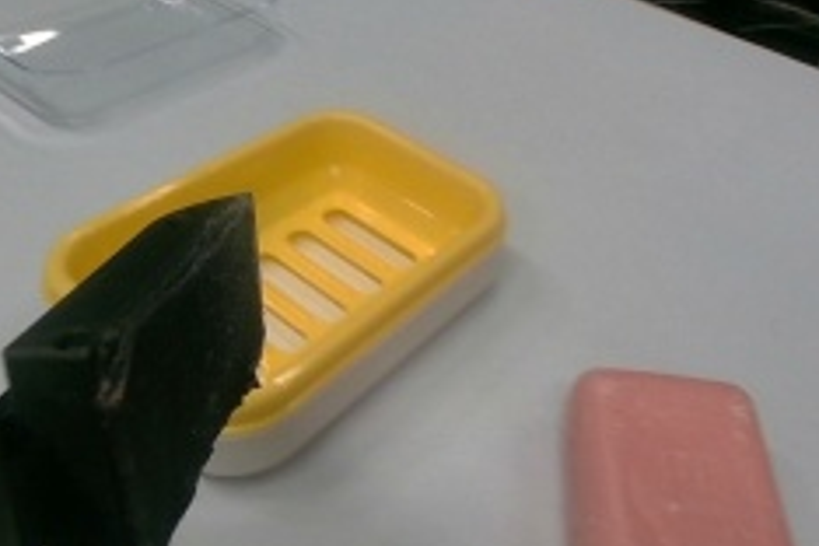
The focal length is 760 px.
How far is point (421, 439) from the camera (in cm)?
22.7
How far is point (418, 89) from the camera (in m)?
0.386
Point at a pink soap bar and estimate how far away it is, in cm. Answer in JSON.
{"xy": [684, 516], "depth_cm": 18.3}
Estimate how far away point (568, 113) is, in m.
0.385
